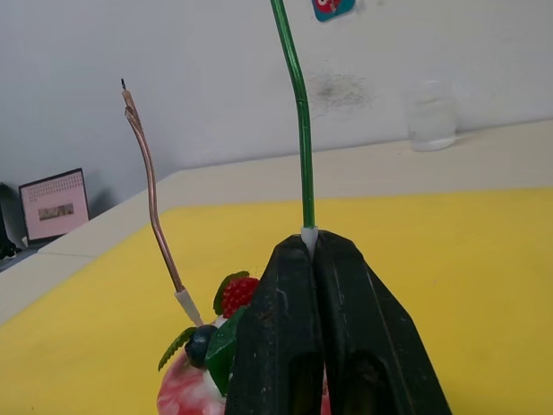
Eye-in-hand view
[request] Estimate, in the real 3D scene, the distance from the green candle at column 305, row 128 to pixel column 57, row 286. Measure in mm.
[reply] Roughly 461 millimeters.
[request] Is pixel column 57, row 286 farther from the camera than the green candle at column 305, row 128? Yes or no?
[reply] yes
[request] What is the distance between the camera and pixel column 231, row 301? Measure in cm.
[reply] About 13.7 centimeters.
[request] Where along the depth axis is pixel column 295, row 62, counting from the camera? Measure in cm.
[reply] 9.2 centimeters from the camera.
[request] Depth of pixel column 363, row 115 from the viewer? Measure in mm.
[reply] Roughly 635 millimeters from the viewpoint.
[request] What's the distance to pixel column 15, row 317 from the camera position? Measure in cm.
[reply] I'd estimate 39.4 centimeters.
